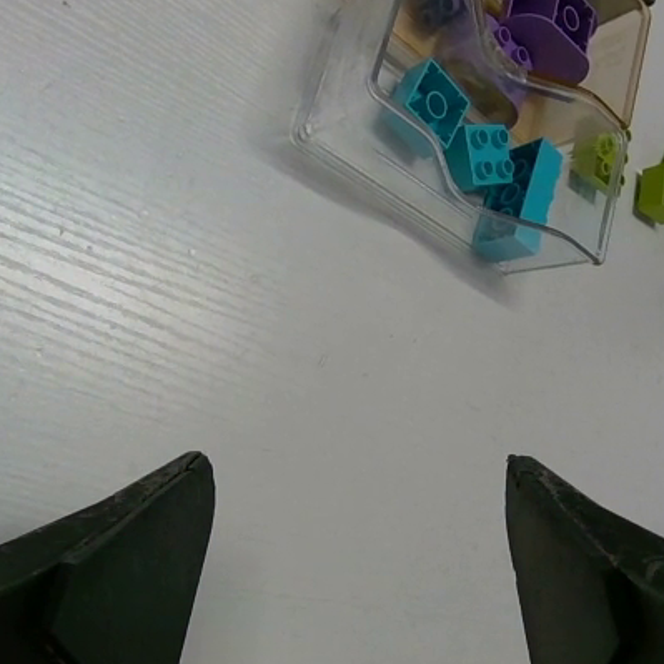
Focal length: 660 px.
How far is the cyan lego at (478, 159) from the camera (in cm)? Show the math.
Real size ~ 3.1 cm
Edges: (474, 125), (482, 186)
Size in pixels = sqrt((482 - 474)**2 + (186 - 125)**2) = 62 px
Distance = focal length * real size / size in pixels = 660 * 3.1 / 62 = 33.0 cm
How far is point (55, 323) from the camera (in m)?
0.24
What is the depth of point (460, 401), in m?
0.36
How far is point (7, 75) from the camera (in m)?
0.23
